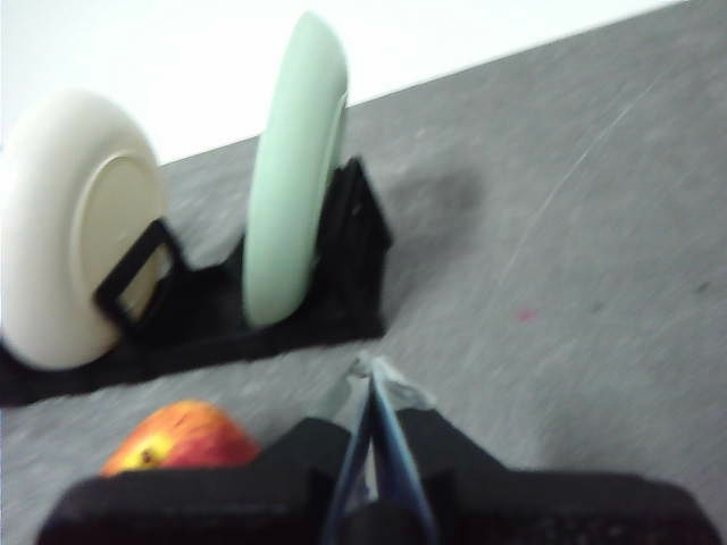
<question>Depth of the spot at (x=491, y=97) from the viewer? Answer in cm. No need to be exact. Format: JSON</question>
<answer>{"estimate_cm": 58}</answer>
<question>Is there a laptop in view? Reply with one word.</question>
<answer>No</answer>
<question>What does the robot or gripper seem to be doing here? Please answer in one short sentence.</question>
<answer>It seems to be reaching toward the items on the table, perhaps to pick one up or handle the dishes in the rack.</answer>
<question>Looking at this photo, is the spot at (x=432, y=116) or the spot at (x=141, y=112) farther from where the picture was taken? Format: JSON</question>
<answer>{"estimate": "spot at (x=141, y=112)"}</answer>
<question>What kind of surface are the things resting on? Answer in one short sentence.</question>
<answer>They are resting on a flat, gray surface with a few marks on it.</answer>
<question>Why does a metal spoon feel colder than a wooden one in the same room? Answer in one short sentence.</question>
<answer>Metal conducts heat away from your hand faster than wood does.</answer>
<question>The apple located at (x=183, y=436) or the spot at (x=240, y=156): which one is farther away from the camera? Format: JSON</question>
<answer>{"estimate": "spot at (x=240, y=156)"}</answer>
